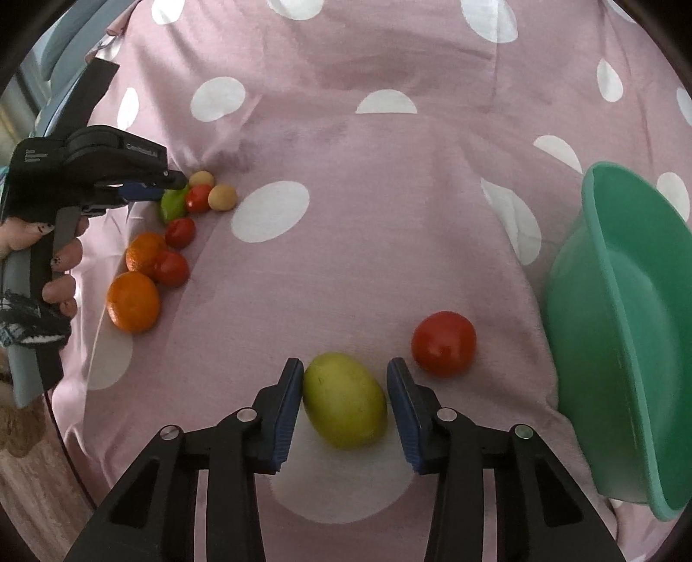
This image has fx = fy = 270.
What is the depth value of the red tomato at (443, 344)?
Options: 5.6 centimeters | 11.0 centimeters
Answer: 11.0 centimeters
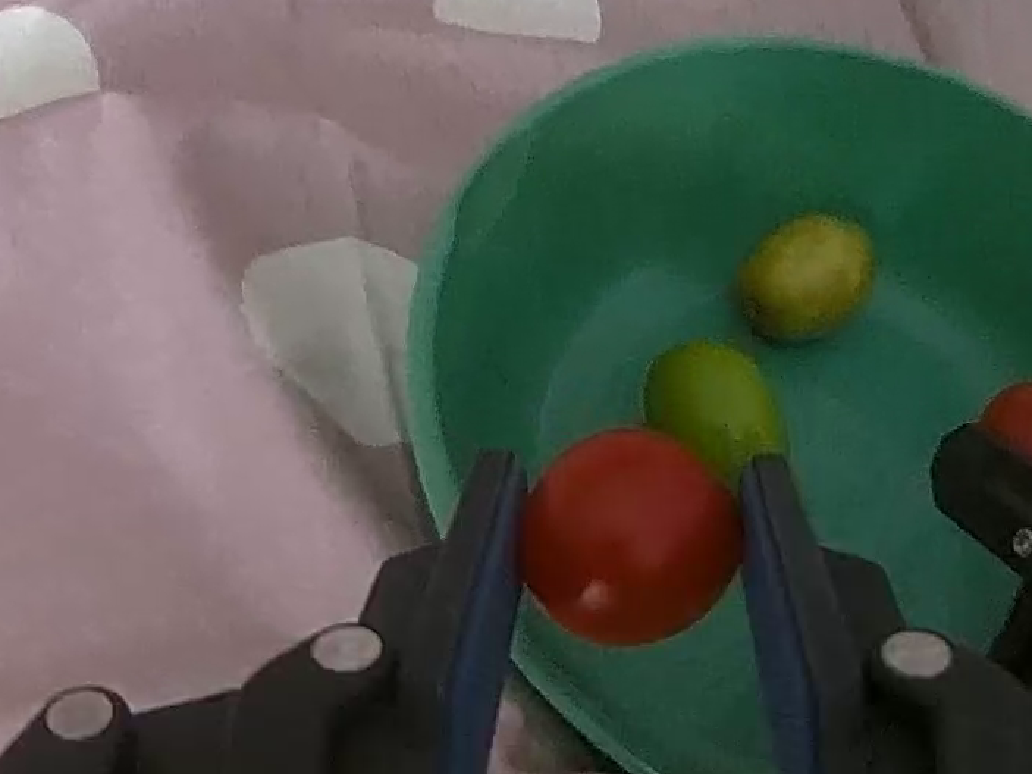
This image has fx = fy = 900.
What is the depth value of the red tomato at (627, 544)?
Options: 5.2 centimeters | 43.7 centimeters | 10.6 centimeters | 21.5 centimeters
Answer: 10.6 centimeters
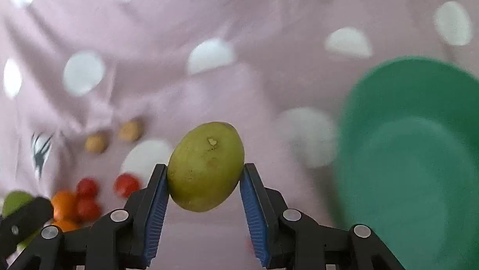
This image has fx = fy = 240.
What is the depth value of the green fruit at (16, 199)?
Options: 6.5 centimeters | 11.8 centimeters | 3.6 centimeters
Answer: 11.8 centimeters
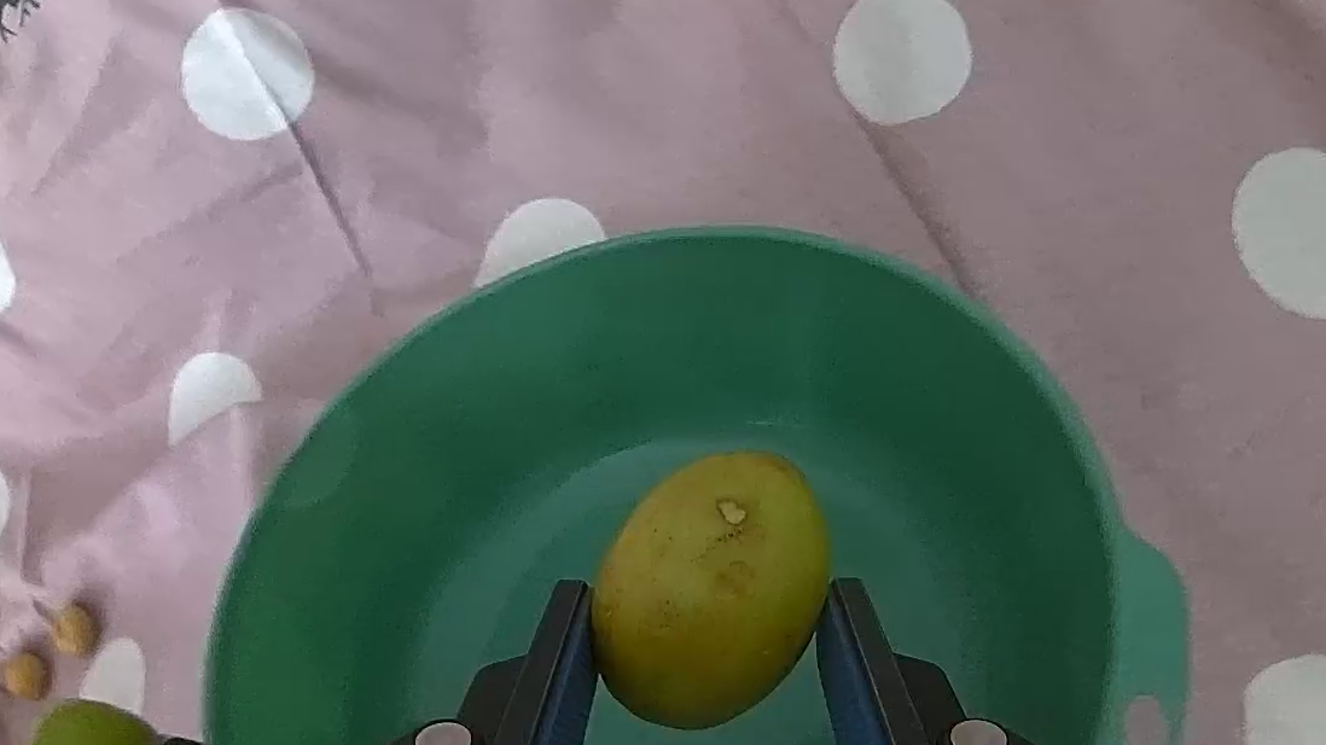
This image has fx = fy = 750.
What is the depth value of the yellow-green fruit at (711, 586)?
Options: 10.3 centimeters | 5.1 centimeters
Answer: 10.3 centimeters
